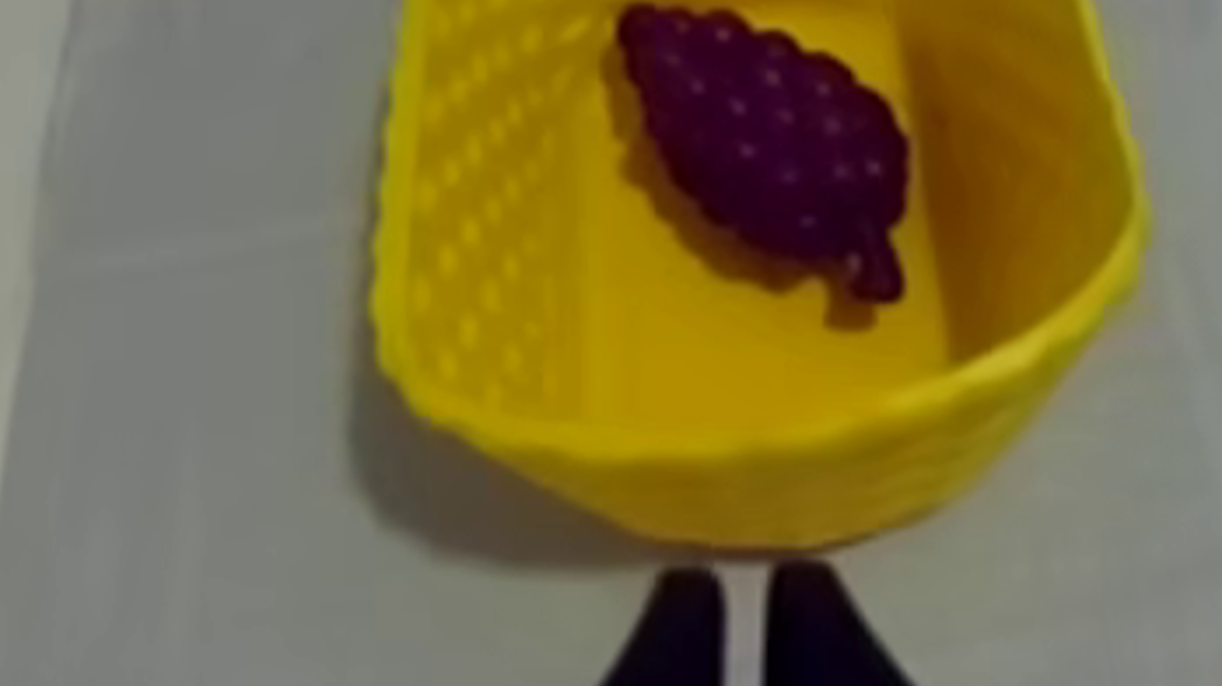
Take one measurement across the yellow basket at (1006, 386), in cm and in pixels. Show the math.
Physical size ≈ 20.0 cm
Edges: (384, 141), (1136, 165)
Apparent size = √((1136 − 384)² + (165 − 141)²) = 752 px
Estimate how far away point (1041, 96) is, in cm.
38.2
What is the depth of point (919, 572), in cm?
39.6
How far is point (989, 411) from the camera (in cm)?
31.6
